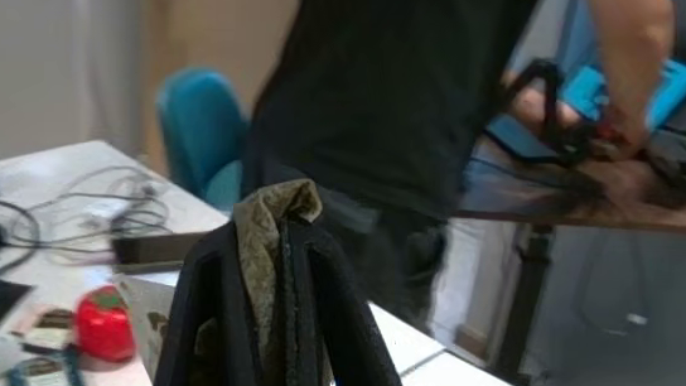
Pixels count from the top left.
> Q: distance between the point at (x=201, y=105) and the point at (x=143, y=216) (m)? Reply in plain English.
About 0.94 m, straight-line.
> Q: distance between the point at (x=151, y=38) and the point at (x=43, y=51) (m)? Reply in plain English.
About 0.42 m, straight-line.
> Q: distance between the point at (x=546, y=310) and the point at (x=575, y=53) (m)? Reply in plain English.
About 0.64 m, straight-line.
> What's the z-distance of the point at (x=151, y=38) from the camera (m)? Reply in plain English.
Looks like 2.70 m.
